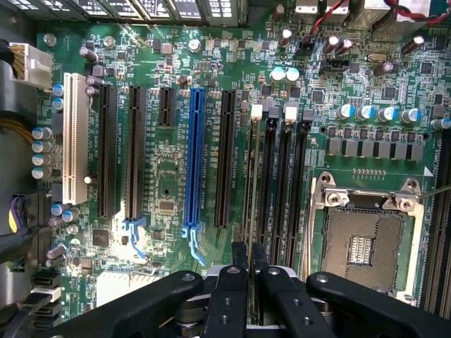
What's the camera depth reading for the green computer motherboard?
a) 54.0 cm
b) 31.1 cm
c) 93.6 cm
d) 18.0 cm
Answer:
d
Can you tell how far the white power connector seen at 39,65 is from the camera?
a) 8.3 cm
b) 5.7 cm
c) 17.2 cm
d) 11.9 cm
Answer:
c
